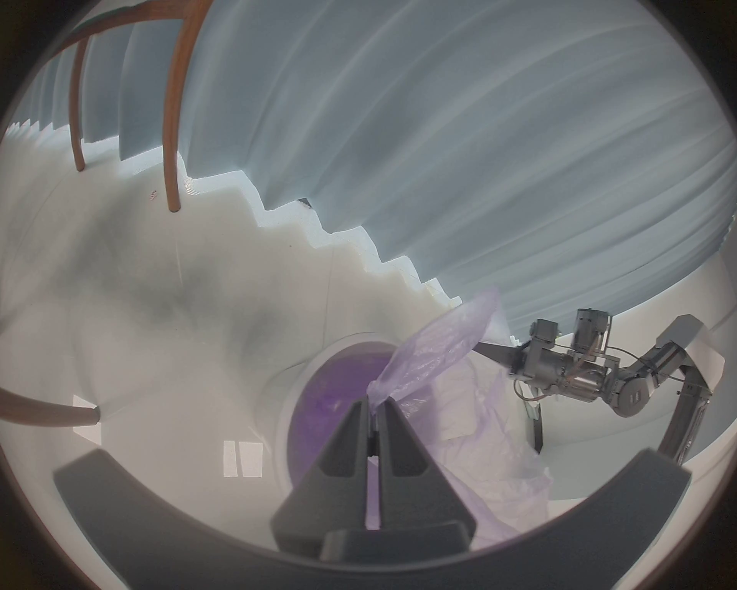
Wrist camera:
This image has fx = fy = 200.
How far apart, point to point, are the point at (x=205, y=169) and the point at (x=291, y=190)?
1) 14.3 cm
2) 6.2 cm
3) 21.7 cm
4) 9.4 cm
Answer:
3)
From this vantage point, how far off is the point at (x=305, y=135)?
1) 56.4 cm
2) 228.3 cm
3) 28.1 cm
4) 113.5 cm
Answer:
3)
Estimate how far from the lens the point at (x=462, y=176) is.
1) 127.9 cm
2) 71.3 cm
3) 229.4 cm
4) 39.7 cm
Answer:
4)
